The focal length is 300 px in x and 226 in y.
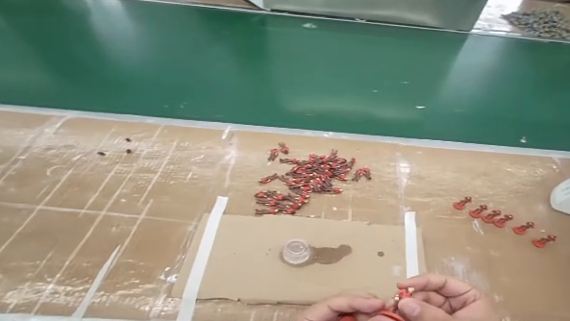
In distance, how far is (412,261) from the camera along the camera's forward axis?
13.56 inches

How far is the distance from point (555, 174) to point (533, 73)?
77.9 centimetres

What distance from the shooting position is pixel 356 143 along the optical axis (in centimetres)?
52.8

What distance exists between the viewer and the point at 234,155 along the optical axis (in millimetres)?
520

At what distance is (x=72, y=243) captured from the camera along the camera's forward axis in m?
0.421

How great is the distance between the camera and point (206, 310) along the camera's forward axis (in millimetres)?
328

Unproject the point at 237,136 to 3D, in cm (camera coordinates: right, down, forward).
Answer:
(-7.4, -4.9, 55.7)

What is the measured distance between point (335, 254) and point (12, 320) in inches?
14.75

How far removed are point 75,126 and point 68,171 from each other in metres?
0.127

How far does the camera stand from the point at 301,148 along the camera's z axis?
0.524 m

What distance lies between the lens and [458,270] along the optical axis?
1.092 feet

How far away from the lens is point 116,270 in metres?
0.383

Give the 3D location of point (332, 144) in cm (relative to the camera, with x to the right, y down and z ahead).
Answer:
(8.6, -3.5, 52.7)

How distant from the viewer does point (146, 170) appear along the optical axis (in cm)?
51.3

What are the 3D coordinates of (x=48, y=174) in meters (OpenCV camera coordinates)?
(-0.345, 0.036, 0.522)
